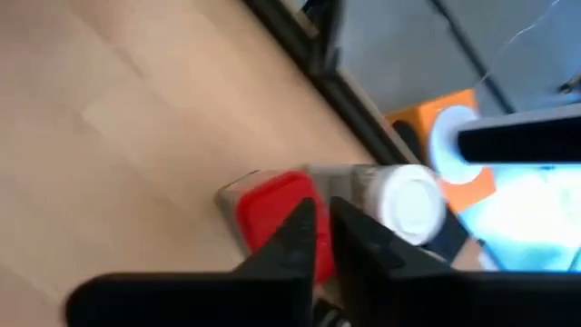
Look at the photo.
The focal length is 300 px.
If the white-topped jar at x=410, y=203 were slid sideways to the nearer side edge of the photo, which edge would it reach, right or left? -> right
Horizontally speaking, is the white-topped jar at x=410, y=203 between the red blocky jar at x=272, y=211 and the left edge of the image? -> no
